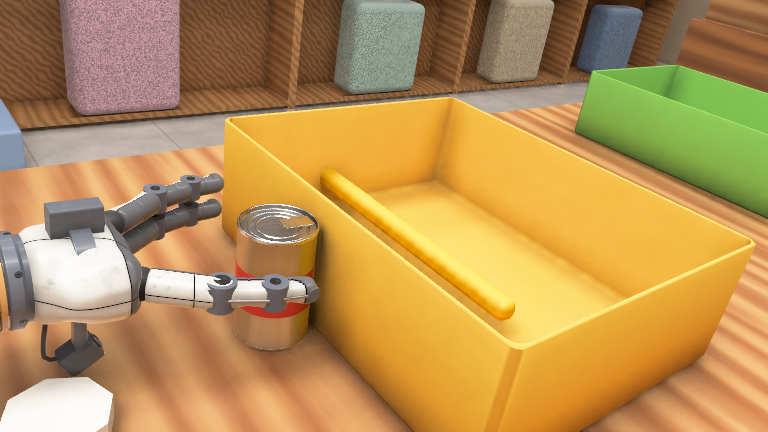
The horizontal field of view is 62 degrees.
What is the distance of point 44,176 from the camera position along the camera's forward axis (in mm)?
707

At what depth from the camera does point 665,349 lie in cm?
50.5

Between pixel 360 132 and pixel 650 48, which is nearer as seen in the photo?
pixel 360 132

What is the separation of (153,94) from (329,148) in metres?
2.732

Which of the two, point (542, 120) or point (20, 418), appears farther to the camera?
point (542, 120)

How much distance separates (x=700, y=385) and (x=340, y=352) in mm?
307

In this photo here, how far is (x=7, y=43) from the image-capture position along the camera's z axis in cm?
293.8

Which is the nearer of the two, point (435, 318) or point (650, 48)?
point (435, 318)

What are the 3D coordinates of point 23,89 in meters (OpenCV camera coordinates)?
(-1.717, -0.602, 3.064)

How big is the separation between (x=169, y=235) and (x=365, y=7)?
3.291 m

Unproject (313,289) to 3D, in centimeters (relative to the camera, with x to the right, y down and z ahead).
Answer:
(-4.7, 4.9, 42.5)

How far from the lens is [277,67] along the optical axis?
3697 mm

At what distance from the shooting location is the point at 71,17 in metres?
2.805

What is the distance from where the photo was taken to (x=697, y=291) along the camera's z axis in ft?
1.604

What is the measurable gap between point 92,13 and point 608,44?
3.999m

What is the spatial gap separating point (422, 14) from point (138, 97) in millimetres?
1782

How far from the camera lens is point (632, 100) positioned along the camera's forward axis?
1024mm

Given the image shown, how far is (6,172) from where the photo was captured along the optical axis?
70.2 centimetres

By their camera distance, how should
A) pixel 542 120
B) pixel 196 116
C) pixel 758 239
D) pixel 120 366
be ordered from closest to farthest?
pixel 120 366
pixel 758 239
pixel 542 120
pixel 196 116

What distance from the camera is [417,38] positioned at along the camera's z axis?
4.015 m

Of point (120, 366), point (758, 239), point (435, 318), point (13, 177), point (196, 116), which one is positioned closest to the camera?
point (435, 318)

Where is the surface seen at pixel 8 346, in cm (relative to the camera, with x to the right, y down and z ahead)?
(-27.4, 9.5, 46.9)

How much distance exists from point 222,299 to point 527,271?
36.0cm
